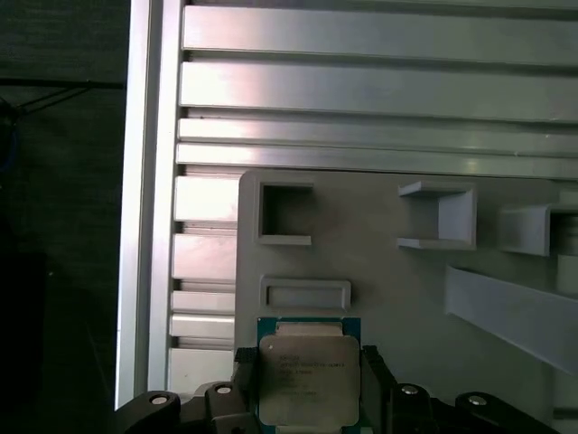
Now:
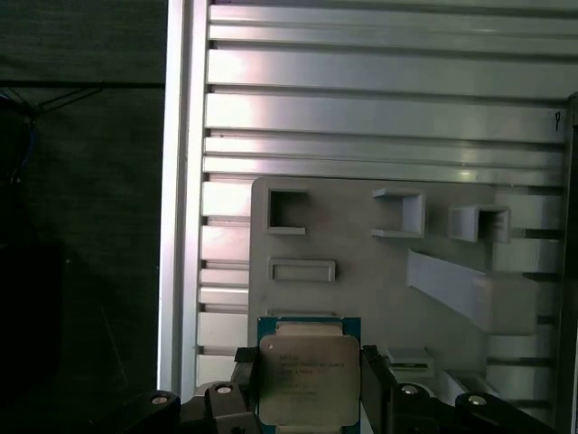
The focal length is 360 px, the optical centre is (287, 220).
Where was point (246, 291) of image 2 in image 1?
[231, 320]
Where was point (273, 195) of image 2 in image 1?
[266, 193]
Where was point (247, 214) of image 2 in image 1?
[234, 219]
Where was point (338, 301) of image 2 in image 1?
hidden
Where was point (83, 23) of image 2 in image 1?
[71, 22]
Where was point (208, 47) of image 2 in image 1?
[183, 4]
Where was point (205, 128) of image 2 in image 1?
[180, 107]
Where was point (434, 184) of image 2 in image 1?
[480, 179]
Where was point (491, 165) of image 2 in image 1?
[553, 154]
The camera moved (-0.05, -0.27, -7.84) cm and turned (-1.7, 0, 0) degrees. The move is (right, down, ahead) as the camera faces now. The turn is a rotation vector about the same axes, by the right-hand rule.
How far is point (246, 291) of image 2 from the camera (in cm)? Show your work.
Same point in image 1: (231, 320)
Lens distortion: small
Corrected for the turn = (231, 320) rotated by (1.7, 0, 0) degrees = (231, 309)
Shift in y = 309 - 291 = 18 px
Pixels from centre = 309 - 220 = 89 px
Depth = (focal length · move down - pixels from centre · move ahead) / shift = (360 · (-0.27) - 89 · (-7.84)) / 18 = (-97.2 - (-697.76)) / 18 = 600.56 / 18 = 33.4 cm
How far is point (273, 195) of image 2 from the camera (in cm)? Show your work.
Same point in image 1: (266, 193)
Lens distortion: small
Corrected for the turn = (266, 193) rotated by (1.7, 0, 0) degrees = (266, 182)
Shift in y = 182 - 195 = -13 px
Pixels from centre = 182 - 220 = -38 px
Depth = (focal length · move down - pixels from centre · move ahead) / shift = (360 · (-0.27) - (-38) · (-7.84)) / (-13) = (-97.2 - 297.92) / (-13) = -395.12 / (-13) = 30.4 cm
